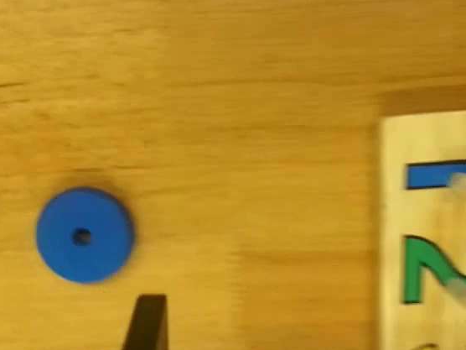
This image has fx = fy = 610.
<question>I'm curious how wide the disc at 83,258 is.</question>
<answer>It measures about 1.6 inches.</answer>
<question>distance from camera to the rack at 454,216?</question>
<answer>Roughly 9.6 inches.</answer>
